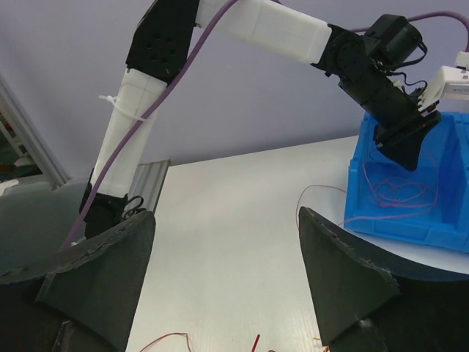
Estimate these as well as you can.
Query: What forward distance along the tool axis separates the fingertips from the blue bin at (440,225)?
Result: approx. 11.4 cm
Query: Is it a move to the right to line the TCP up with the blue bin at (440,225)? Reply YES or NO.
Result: YES
